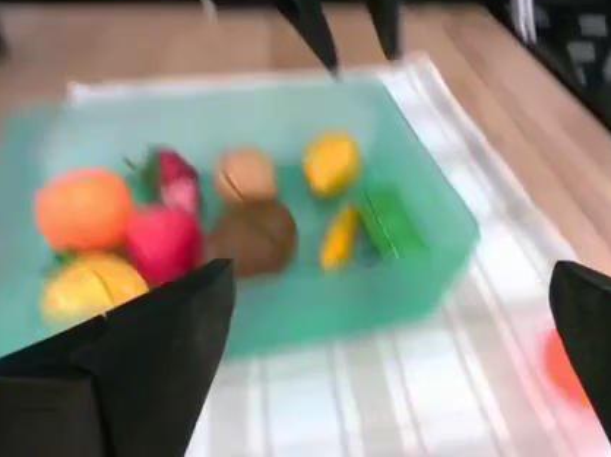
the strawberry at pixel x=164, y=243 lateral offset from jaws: Left by 5 in.
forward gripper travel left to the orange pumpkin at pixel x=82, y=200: 6 in.
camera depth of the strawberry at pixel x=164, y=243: 10 in.
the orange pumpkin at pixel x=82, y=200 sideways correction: Left by 7 in.
